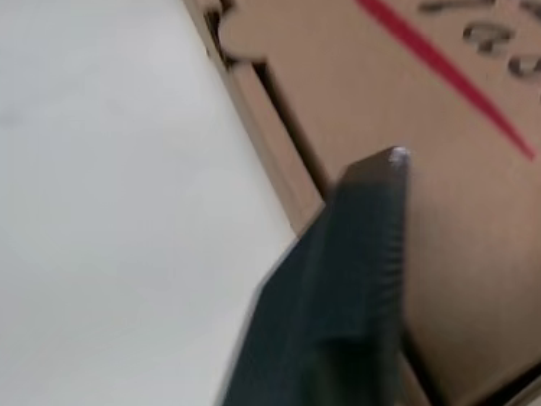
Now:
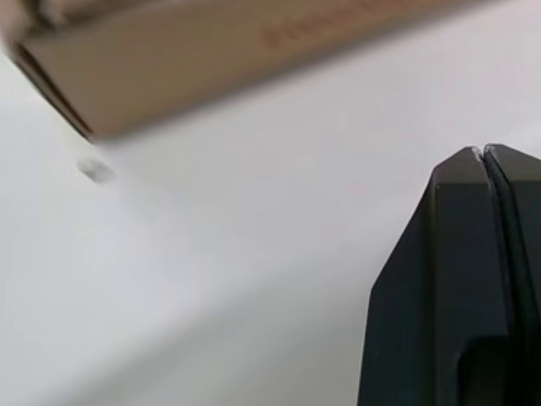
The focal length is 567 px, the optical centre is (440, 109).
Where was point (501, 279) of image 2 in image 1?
on the gripper
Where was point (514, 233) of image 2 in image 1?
on the gripper
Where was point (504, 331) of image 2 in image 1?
on the gripper
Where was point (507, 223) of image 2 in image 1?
on the gripper
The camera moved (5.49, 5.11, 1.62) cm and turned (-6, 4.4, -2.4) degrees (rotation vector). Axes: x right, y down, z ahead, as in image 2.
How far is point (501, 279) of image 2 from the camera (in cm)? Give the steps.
Same point in image 1: it moves with the camera, so can't triangulate
Depth by eye ≈ 6.2 cm
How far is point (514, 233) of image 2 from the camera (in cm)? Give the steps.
Same point in image 1: it moves with the camera, so can't triangulate
Depth by eye ≈ 6.8 cm
